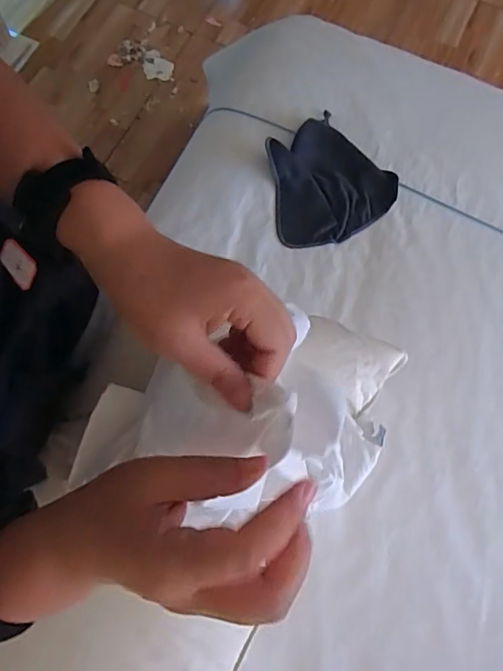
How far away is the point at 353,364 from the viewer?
69.5cm

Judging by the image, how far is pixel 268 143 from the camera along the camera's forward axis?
866 mm

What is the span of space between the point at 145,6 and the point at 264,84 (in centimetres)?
98.0

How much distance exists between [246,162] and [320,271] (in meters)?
0.25

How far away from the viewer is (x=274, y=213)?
0.88m

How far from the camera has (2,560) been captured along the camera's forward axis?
29.4 cm

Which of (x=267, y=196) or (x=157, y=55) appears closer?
(x=267, y=196)

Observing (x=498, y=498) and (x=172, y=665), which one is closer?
(x=172, y=665)

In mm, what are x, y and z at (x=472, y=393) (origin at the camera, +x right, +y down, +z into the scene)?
(343, 82, 824)

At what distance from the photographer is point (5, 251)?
334mm

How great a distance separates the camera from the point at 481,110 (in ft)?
3.06

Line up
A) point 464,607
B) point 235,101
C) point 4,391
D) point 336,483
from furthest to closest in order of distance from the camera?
1. point 235,101
2. point 464,607
3. point 336,483
4. point 4,391

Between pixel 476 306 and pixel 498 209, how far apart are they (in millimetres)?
200

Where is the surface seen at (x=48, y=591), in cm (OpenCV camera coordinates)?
(-11.3, 13.8, 29.2)

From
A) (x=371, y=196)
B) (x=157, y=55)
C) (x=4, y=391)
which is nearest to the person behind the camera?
(x=4, y=391)

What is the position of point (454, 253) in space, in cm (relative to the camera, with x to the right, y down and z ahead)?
(35.9, -15.1, 89.1)

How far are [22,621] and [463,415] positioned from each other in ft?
2.27

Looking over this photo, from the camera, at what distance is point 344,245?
2.897ft

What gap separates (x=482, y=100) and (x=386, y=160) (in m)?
0.24

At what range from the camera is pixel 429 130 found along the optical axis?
910 mm

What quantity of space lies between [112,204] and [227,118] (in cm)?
72.7

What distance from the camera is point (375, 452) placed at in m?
0.68

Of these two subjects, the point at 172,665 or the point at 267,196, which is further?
the point at 267,196
